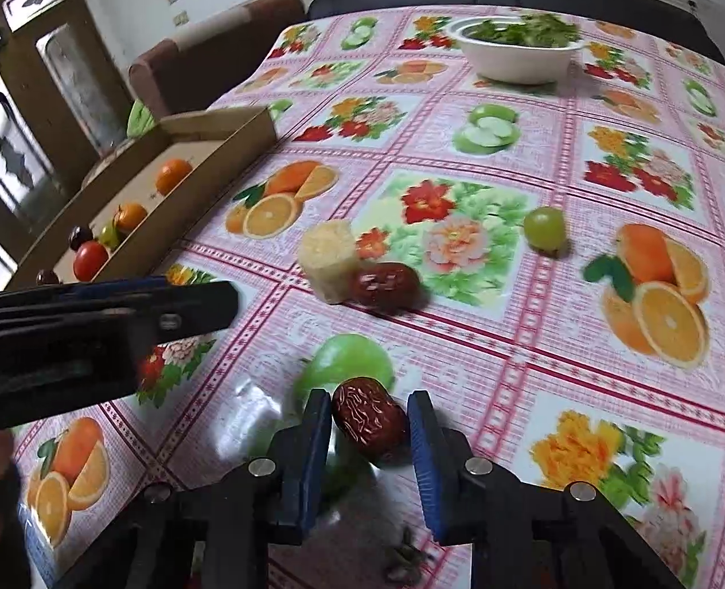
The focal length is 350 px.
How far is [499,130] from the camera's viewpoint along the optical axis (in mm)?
240

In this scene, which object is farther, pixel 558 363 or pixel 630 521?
pixel 558 363

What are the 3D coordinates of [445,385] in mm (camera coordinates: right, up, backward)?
(33, -36, -134)

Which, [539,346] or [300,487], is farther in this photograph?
[539,346]

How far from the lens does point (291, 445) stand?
0.084 m

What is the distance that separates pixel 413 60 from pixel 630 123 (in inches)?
10.85

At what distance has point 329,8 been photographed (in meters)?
1.242

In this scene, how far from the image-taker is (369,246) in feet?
0.634

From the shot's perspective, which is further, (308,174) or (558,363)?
(308,174)

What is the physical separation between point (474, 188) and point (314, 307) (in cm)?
12.1

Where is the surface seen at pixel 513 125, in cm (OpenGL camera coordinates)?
(12.0, 13.7, -24.2)

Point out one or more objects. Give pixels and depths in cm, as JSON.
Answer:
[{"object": "wrinkled red date", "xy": [369, 420], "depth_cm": 11.5}, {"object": "white bowl", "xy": [520, 61], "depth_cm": 25.2}, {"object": "desk", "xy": [529, 316], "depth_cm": 14.4}, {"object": "pale yellow chunk", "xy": [329, 258], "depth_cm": 15.9}]

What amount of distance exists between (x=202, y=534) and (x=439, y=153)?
0.827 feet

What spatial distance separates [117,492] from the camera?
126 millimetres

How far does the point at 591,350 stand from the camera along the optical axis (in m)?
0.126

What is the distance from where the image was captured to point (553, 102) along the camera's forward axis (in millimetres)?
256

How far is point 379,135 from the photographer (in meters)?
0.270

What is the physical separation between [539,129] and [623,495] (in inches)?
10.03
